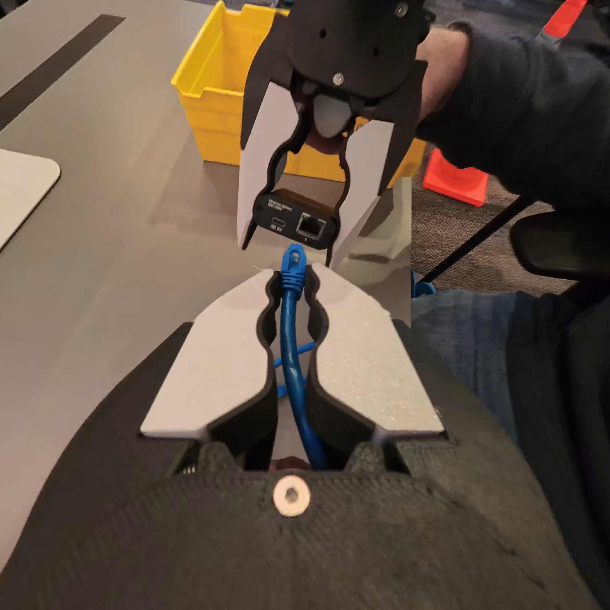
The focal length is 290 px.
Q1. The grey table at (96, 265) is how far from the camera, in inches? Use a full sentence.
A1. The camera sees the grey table at (96, 265) at a depth of 12.1 in.

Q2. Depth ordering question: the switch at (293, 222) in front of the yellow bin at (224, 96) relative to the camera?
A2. Yes.

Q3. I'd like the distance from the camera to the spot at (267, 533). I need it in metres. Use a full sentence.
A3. In camera coordinates, the spot at (267, 533) has a depth of 0.046 m.

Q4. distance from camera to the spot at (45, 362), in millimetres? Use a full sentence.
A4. Relative to the camera, the spot at (45, 362) sits at a depth of 260 mm.

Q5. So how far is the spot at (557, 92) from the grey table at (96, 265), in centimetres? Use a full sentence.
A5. The direct distance between the spot at (557, 92) and the grey table at (96, 265) works out to 45.0 cm.

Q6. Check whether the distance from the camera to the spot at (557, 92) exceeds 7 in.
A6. Yes.

